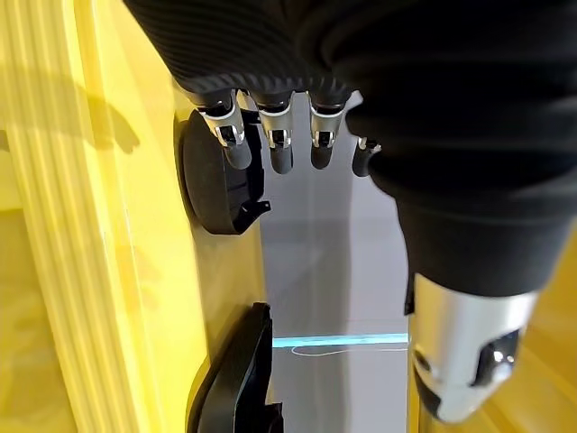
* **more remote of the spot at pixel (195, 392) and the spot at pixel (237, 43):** The spot at pixel (195, 392).
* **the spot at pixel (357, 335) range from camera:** 94.8 centimeters.
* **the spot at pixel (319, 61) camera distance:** 6.4 centimeters.
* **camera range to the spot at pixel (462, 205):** 5.2 centimeters.
